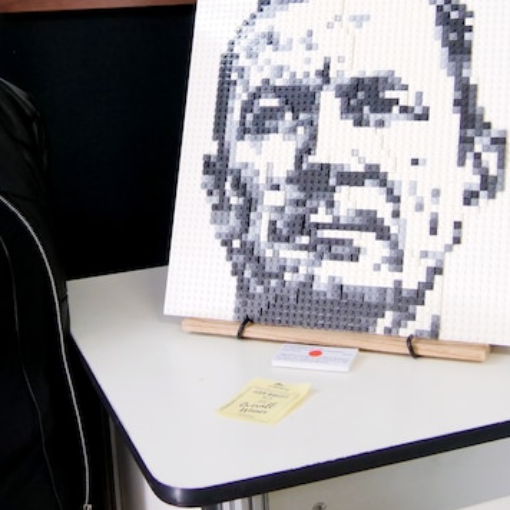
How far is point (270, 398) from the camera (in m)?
1.16
